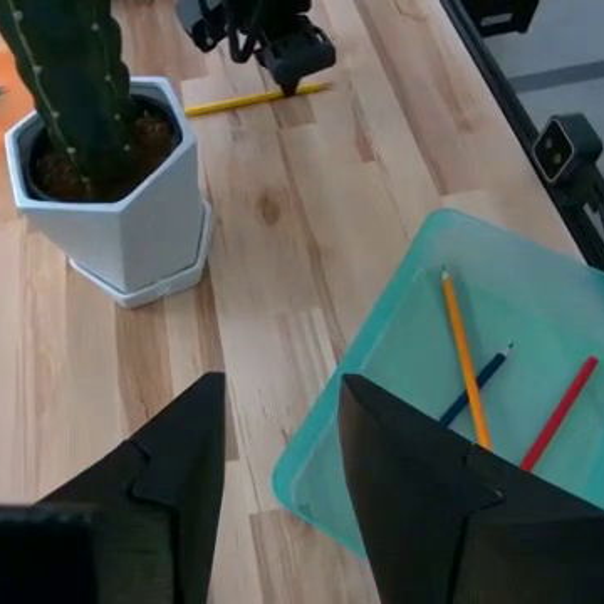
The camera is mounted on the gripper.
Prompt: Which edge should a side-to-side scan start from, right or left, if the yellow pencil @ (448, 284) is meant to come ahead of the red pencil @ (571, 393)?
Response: Left

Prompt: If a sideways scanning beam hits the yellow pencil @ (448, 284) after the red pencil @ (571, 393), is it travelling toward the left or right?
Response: Left

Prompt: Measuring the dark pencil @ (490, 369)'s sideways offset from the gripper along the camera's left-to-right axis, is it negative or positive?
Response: Positive

